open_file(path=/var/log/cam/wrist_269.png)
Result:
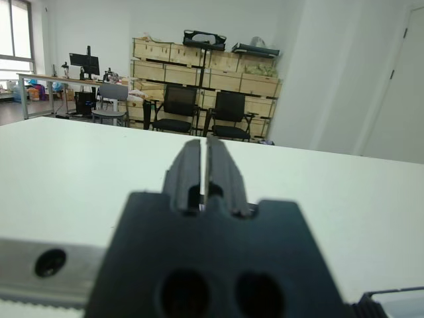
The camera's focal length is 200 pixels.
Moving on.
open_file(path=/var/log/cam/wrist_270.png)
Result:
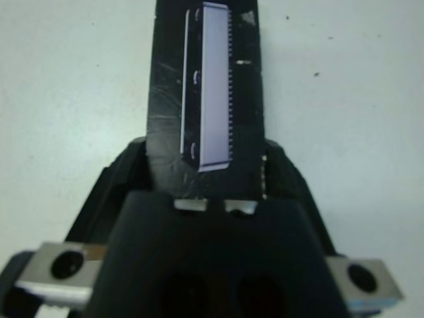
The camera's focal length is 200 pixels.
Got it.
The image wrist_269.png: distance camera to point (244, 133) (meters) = 2.58
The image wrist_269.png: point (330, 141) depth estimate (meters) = 2.43
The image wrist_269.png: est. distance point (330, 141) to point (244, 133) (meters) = 1.06
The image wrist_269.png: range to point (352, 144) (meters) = 2.38
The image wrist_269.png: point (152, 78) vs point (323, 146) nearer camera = point (323, 146)
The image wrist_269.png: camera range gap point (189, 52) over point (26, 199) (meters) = 2.62
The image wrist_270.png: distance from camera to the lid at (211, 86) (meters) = 0.10
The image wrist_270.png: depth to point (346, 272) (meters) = 0.05
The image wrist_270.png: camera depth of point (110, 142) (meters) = 0.13
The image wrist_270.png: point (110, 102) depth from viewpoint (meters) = 0.13
